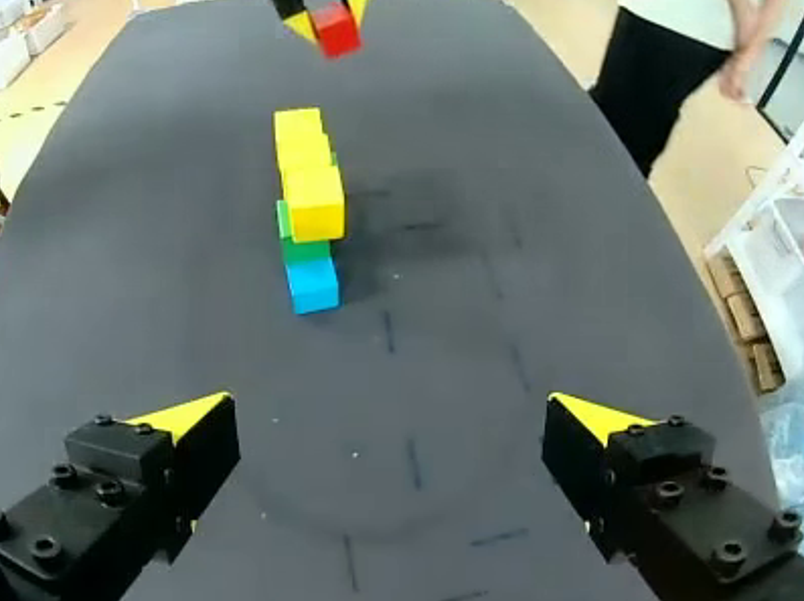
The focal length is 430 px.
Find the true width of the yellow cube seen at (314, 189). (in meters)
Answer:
0.029 meters
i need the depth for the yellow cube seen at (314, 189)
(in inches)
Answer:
9.1 inches
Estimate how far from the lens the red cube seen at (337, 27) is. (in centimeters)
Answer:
29.4 centimeters
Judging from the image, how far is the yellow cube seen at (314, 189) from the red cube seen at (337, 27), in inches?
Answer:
6.0 inches
